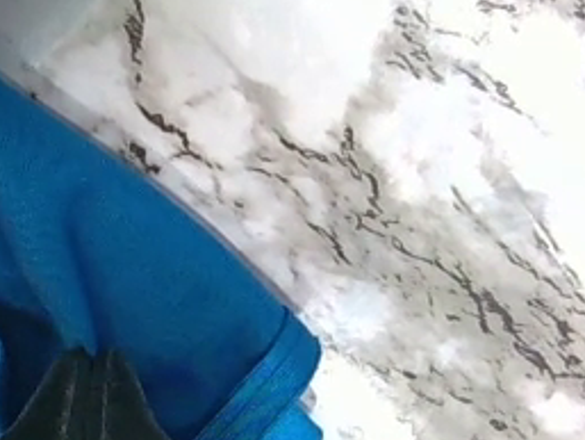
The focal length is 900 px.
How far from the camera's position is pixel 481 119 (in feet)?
0.49

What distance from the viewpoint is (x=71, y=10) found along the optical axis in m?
0.14

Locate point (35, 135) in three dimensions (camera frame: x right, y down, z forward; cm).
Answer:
(-4.1, -1.3, 13.8)

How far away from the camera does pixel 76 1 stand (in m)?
0.14

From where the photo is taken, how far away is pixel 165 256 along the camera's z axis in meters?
0.14

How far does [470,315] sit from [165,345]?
5.3 centimetres

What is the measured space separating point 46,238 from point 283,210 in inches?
1.57

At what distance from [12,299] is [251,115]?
5.0 centimetres

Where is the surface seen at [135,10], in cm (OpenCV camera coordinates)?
(-2.5, -3.3, 13.9)

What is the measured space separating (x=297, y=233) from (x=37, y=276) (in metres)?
0.04

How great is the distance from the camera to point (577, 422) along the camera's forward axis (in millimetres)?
171

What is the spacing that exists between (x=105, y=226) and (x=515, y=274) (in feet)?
0.23

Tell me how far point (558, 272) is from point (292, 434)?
0.174 ft

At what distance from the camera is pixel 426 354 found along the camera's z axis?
16.4 cm

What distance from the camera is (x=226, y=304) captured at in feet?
0.49

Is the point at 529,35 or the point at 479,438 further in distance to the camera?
the point at 479,438

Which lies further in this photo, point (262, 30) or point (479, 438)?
point (479, 438)

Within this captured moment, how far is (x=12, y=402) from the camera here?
0.15m

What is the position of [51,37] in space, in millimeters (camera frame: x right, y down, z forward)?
(-38, -29, 140)

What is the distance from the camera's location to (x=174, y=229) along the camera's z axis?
146 mm
